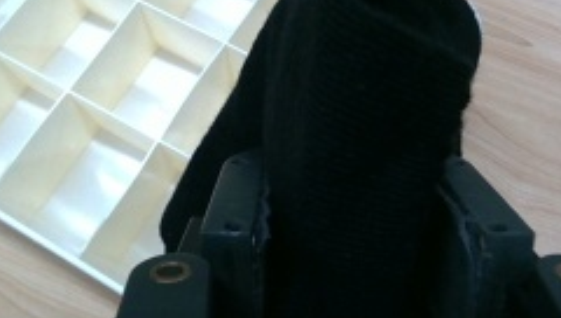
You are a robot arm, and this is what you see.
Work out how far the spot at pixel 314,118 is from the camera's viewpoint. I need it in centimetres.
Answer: 7.3
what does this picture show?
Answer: a gripper is holding a piece of black knitted fabric, with a white divided tray on a wooden surface behind it.
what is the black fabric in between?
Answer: the gripper's two jaws
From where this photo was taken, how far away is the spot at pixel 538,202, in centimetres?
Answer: 28.4
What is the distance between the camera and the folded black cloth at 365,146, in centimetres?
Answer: 7.3
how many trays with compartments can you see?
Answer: just one
